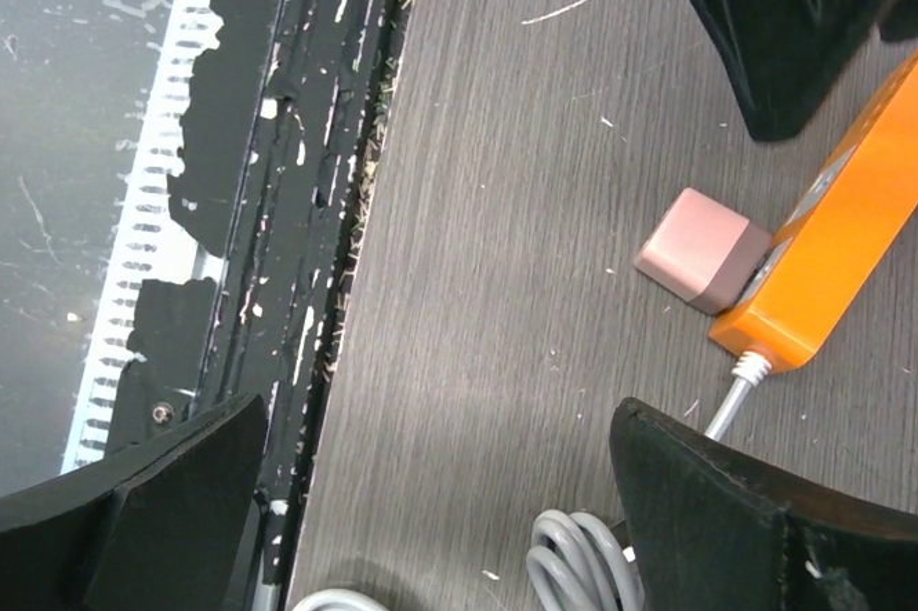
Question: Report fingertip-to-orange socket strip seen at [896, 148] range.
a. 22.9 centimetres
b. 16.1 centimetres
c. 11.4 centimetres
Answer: a.

